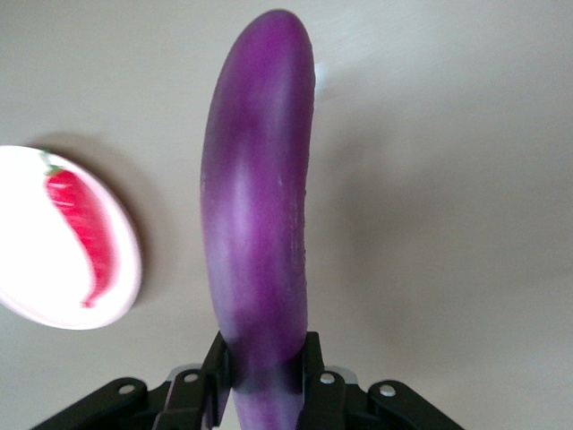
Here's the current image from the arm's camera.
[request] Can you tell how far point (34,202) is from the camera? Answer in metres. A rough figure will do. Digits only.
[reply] 0.35
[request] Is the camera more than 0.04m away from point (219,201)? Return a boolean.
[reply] True
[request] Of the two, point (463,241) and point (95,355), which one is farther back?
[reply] point (95,355)
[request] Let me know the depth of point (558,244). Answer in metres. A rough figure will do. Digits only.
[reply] 0.29
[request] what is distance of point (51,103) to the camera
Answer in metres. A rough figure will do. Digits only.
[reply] 0.32
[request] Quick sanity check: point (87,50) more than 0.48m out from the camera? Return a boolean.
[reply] False
